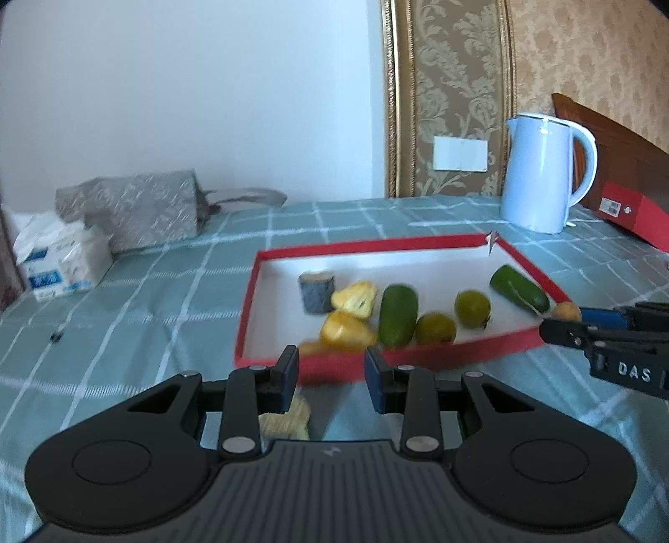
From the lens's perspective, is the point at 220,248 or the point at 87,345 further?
the point at 220,248

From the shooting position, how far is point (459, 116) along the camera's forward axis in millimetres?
685

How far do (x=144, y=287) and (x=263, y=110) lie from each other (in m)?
0.542

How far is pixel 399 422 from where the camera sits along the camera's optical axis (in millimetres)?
194

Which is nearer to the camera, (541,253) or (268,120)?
(541,253)

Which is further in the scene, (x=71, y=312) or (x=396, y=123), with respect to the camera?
(x=396, y=123)

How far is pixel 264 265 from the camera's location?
36.4cm

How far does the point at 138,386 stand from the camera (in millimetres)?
216

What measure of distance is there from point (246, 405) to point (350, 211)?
547 mm

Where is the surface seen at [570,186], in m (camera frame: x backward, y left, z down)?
(-0.478, -0.484, -0.185)

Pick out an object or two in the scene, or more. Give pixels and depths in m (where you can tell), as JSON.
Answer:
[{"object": "tissue pack", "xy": [59, 258]}, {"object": "light blue kettle", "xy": [543, 171], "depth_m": 0.474}, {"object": "small grey cup", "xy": [316, 291], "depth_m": 0.290}, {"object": "shallow red-rimmed tray", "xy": [268, 305], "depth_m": 0.320}, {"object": "grey bag", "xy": [134, 209], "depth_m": 0.446}, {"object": "red box", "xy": [631, 213]}]

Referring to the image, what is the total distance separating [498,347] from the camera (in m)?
0.224

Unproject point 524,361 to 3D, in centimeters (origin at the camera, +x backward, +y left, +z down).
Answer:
(-23.1, -17.0, 7.3)

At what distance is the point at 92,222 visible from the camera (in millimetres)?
413

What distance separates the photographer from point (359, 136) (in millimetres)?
759

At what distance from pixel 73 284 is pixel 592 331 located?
0.571 m

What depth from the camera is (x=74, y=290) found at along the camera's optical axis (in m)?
0.345

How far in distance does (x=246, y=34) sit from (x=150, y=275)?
62.9 centimetres
